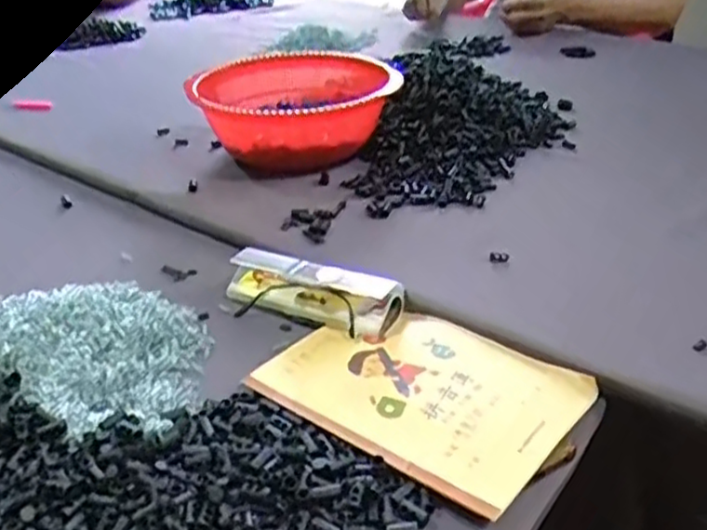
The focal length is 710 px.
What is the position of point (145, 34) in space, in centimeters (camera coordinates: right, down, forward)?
(-43.6, -48.3, 149.1)

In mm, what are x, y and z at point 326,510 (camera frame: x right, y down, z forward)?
(-16, 145, 419)

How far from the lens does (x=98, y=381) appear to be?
0.526 metres

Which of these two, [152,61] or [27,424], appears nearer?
[27,424]

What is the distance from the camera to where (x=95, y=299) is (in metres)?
0.592

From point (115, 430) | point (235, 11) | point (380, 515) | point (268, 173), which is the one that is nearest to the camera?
point (380, 515)

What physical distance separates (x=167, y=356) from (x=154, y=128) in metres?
0.519

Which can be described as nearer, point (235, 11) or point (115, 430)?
point (115, 430)

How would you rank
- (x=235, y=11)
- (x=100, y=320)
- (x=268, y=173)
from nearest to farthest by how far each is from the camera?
1. (x=100, y=320)
2. (x=268, y=173)
3. (x=235, y=11)

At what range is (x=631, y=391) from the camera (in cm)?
48.4

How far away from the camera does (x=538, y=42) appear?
52.95 inches

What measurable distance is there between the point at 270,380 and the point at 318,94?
52.2 cm

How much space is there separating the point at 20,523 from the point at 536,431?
317 millimetres

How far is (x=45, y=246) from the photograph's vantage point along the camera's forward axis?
2.443 feet

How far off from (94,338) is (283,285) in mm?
158

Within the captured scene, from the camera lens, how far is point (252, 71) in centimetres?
88.0

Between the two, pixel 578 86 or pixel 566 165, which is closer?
pixel 566 165

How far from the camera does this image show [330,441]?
1.529ft

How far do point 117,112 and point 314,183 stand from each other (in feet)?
1.512

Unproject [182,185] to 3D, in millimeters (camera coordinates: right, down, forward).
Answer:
(-196, -91, 817)

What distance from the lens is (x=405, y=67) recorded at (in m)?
0.910

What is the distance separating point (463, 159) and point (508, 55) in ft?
1.808

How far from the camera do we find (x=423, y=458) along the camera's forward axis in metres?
0.445
